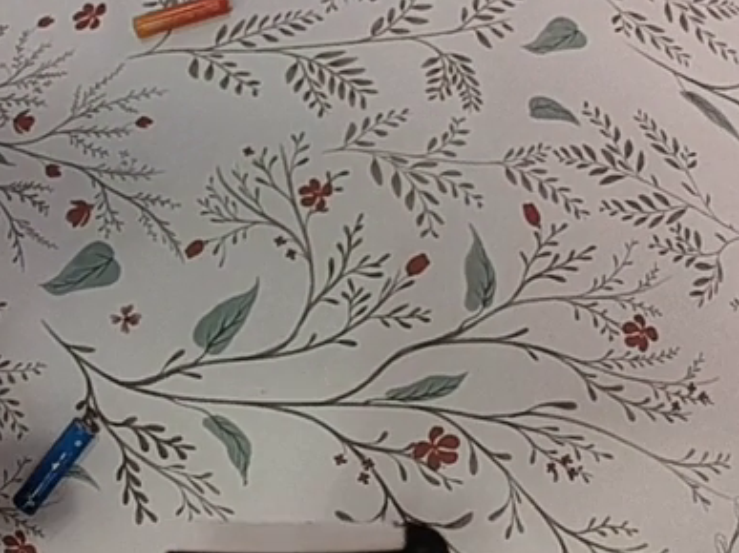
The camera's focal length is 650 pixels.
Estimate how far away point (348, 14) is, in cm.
27.9
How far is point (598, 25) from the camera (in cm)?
27.0
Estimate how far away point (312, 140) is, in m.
0.26
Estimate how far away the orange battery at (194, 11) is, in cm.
28.5
